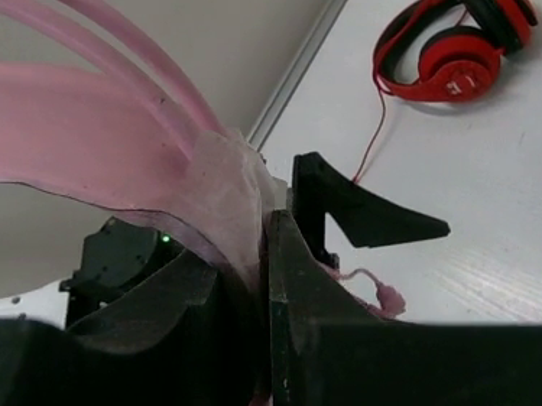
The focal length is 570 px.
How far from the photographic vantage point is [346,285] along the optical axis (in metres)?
0.676

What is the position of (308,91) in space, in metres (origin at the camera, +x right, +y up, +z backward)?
(0.057, 0.168, -0.847)

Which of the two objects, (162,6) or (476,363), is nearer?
(476,363)

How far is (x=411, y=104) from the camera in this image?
71.1 cm

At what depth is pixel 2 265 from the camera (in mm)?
797

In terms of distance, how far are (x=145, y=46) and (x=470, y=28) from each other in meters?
0.561

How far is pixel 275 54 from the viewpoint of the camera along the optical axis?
922 millimetres

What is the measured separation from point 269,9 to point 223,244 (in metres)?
0.845

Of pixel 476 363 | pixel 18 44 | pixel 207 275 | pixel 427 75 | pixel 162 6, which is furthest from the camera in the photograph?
pixel 162 6

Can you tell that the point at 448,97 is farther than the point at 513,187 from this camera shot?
Yes

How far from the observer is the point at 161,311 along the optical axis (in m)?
0.083

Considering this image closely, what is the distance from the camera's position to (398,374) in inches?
1.30

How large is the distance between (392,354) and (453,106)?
679 millimetres

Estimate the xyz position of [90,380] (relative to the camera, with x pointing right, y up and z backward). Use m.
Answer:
(-0.013, -0.012, -0.041)

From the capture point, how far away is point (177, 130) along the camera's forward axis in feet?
0.373

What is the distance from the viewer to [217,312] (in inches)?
3.25

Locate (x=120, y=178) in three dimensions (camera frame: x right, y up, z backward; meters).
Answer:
(-0.028, 0.005, -0.105)

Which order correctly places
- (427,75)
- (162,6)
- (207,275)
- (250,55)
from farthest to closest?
1. (250,55)
2. (162,6)
3. (427,75)
4. (207,275)

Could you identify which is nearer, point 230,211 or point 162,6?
point 230,211

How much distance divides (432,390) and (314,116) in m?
0.800

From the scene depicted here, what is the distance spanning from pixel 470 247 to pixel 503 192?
0.067m

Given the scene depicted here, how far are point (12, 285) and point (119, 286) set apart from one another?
1.771ft

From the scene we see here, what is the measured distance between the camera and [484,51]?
59.5cm
